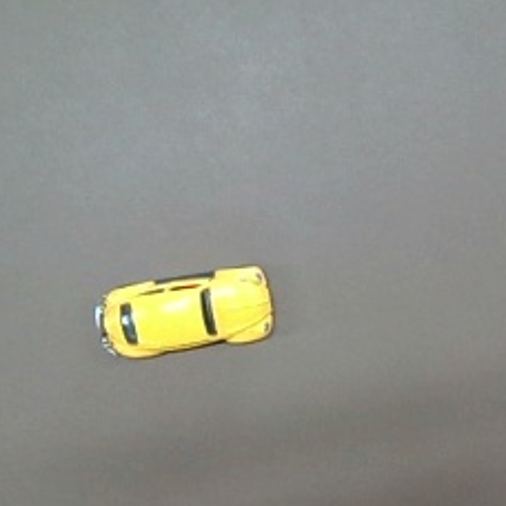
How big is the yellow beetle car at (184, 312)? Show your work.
True size ≈ 10.9 cm
Endpoints: (99, 325), (272, 300)
Apparent size = √((272 - 99)² + (325 - 300)²) = 175 px
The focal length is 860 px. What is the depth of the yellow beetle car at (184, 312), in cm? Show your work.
Depth = focal length × true size / apparent size = 860 × 10.9 / 175 = 53.6 cm
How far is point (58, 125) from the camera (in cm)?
53.2
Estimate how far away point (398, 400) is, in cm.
57.1
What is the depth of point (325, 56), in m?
0.53
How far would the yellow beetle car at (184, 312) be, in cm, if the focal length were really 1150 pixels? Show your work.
Depth = focal length × true size / apparent size = 1150 × 10.9 / 175 = 71.6 cm
